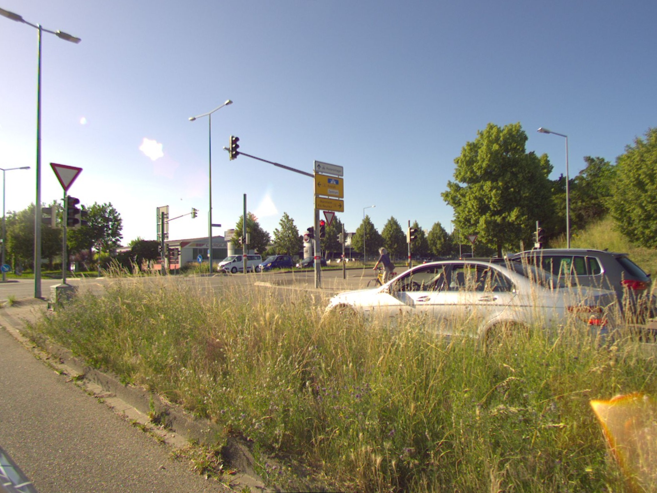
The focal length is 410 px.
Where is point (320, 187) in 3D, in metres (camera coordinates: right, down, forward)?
(-0.42, -2.70, 19.42)

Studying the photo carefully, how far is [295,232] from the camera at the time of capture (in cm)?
6671

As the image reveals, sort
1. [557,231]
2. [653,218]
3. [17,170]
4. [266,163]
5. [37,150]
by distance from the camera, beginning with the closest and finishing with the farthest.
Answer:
[37,150], [266,163], [653,218], [17,170], [557,231]

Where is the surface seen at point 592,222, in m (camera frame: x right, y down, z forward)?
(19.02, -1.68, 30.22)

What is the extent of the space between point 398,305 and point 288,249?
201 ft

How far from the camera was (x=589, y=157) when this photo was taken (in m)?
47.5

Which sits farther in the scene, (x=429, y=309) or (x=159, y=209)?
(x=159, y=209)

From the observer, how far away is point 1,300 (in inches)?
561

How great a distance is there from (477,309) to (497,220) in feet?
99.0

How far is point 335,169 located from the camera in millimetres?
20261

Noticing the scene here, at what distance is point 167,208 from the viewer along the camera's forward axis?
4029 cm

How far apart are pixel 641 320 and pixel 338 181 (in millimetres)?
17974

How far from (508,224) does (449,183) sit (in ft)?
25.5

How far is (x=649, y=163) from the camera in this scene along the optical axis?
1936cm

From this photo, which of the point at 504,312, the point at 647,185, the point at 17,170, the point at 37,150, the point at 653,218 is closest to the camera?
the point at 504,312

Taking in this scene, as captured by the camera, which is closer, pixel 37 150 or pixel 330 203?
pixel 37 150

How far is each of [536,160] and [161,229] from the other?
35190 mm

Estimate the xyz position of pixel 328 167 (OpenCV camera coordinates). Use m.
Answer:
(-0.03, -3.75, 19.87)

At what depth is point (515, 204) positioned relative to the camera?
3381 cm

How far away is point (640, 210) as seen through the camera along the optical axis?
19.2 m

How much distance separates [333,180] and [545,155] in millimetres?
33809

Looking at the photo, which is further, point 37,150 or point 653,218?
point 653,218

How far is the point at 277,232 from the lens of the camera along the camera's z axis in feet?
225
